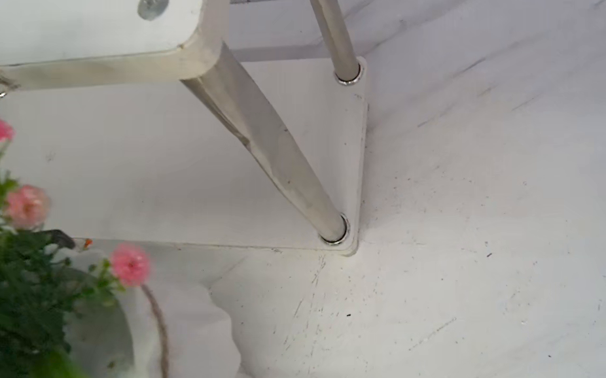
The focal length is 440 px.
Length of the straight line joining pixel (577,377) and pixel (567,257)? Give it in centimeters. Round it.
10 cm
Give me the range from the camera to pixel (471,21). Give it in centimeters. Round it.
52 cm
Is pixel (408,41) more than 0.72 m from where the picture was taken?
nope
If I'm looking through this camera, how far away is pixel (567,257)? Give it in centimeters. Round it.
40 cm
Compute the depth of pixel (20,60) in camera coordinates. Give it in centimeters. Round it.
17 cm
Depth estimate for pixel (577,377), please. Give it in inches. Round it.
14 in
